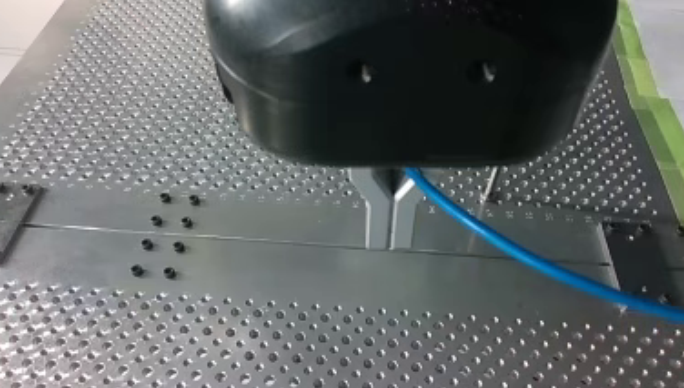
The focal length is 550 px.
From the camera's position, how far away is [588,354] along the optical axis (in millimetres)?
466

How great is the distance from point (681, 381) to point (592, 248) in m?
0.140

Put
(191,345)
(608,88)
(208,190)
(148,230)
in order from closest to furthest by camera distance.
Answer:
(191,345)
(148,230)
(208,190)
(608,88)

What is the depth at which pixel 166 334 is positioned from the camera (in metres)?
0.474

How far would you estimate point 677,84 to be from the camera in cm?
72.2

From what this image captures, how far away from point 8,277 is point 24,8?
1.537 meters

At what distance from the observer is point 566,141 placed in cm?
64.6

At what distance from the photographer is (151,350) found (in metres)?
0.468

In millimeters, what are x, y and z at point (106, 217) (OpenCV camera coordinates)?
(-236, 24, 560)

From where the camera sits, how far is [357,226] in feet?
1.825

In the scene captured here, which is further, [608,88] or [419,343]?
[608,88]

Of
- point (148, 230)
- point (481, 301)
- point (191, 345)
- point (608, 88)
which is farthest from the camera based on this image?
point (608, 88)

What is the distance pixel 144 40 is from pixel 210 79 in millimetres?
130

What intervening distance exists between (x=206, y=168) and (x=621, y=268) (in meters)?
0.433

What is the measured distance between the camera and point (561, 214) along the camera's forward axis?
1.872 feet

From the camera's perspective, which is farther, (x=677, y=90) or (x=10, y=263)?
(x=677, y=90)

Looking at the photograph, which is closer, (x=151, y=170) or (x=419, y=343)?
(x=419, y=343)

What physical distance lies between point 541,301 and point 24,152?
0.564 meters

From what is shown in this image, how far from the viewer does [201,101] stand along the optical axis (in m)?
0.684

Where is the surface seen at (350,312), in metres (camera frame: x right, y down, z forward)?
(0.007, 0.106, 0.491)

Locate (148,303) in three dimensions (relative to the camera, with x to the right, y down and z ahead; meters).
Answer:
(-0.173, 0.098, 0.496)

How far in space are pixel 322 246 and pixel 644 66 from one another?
20.50 inches

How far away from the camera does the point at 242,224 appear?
55.5 centimetres
